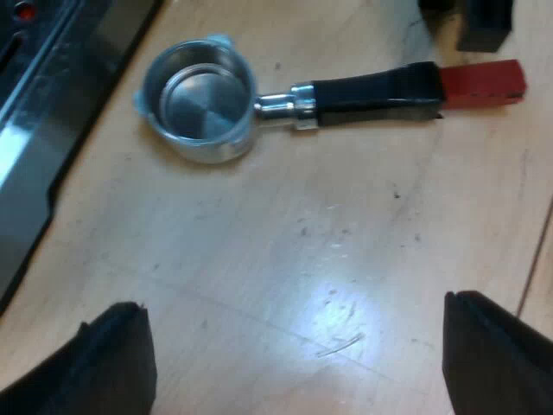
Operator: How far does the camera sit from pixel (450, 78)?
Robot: about 28.9 centimeters
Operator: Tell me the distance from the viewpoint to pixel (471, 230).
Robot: about 28.9 centimeters
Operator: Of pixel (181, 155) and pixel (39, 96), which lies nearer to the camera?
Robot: pixel (39, 96)
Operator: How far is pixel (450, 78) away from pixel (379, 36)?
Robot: about 5.8 centimeters
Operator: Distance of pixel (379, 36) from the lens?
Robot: about 32.3 centimeters
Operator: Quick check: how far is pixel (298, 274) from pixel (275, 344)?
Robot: about 3.8 centimeters
